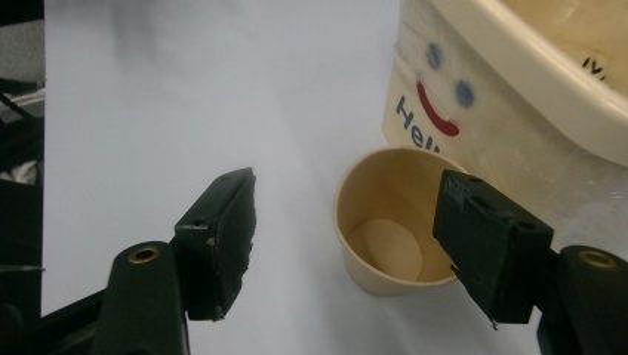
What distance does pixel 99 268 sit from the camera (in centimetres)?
22.2

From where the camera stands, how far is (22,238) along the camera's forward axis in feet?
0.80

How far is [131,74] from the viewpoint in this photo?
31.4cm

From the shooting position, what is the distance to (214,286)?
70 millimetres

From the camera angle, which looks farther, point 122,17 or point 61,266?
point 122,17

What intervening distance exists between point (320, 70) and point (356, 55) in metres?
0.04

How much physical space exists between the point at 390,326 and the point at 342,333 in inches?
1.19

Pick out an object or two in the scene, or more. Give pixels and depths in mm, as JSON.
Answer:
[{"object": "tan paper cup", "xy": [391, 230], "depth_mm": 232}, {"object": "cream plastic bin", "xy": [517, 111], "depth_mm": 127}]

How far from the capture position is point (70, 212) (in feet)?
0.80

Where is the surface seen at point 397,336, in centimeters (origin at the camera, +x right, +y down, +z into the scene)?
(5.2, 9.9, 19.9)

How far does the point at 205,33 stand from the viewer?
343 millimetres

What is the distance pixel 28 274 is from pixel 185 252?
23.6 cm

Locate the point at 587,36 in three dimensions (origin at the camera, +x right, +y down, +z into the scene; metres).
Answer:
(0.197, -0.102, 0.230)

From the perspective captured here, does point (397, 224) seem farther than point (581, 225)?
Yes

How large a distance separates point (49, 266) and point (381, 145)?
261 millimetres

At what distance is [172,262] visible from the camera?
0.209 ft

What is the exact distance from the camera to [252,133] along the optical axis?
0.28 meters

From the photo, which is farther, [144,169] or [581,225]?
[144,169]
